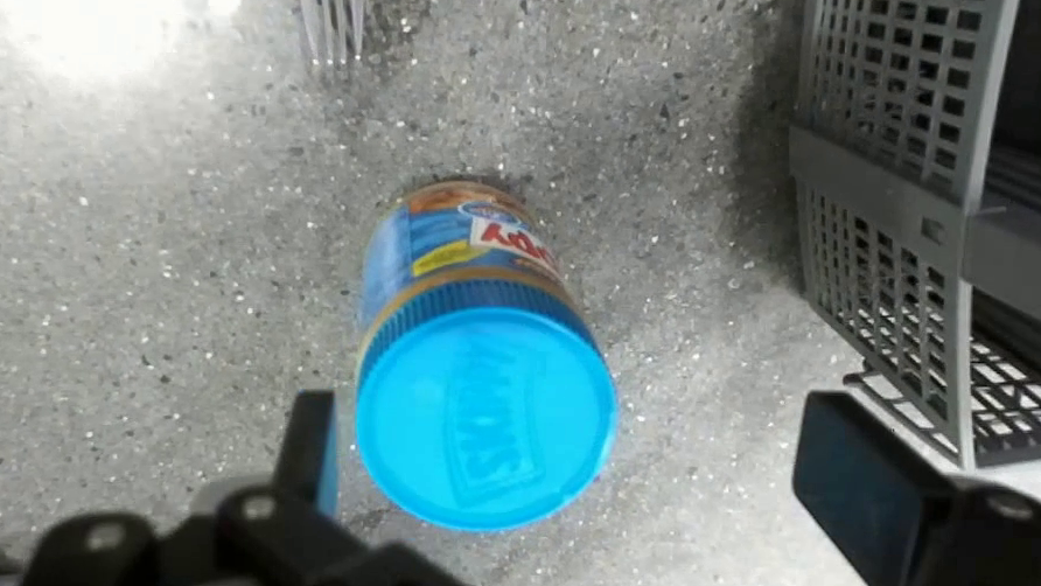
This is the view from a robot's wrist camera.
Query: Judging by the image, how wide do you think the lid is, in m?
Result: about 0.07 m
